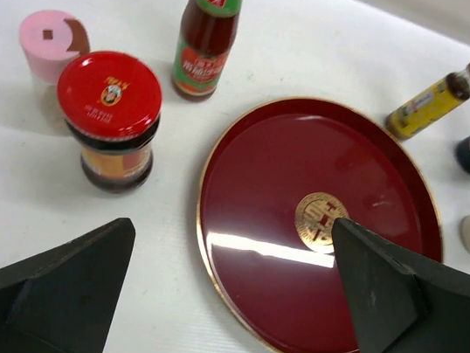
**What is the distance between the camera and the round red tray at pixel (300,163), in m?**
0.408 metres

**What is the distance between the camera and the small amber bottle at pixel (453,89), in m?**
0.383 metres

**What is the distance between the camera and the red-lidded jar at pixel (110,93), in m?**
0.224 metres

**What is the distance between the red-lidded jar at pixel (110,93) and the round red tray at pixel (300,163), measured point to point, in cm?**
24.3 centimetres

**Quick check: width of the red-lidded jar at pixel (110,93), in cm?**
6.2 centimetres

